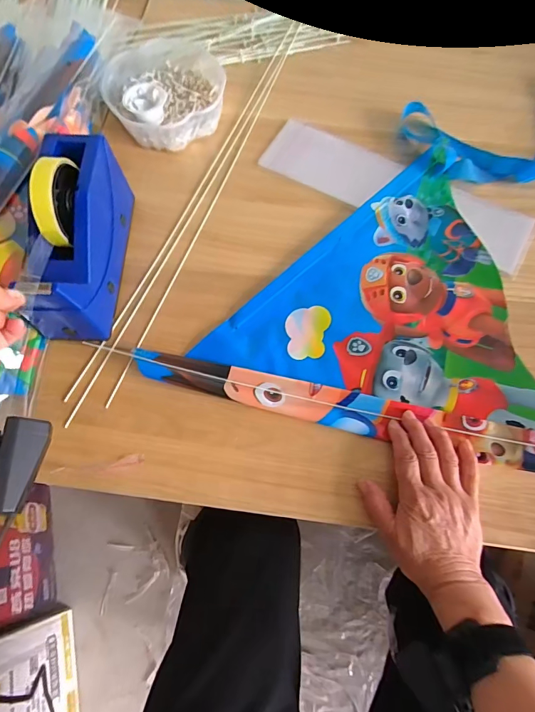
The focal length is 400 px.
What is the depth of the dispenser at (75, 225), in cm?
42.2
